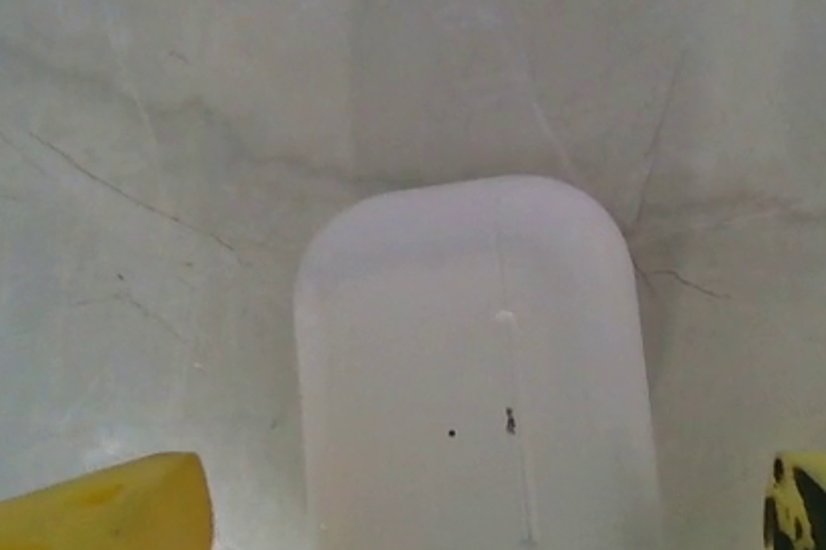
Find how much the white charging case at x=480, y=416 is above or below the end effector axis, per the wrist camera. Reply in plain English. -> 0.9 cm up.
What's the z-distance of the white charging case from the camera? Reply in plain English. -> It's roughly 9.2 cm from the lens.
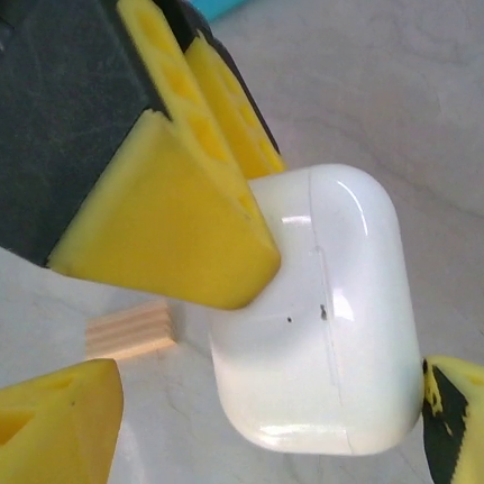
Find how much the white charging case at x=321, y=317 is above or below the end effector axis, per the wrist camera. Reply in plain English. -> 1.8 cm up.
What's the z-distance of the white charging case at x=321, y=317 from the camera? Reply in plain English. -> It's roughly 8.4 cm from the lens.
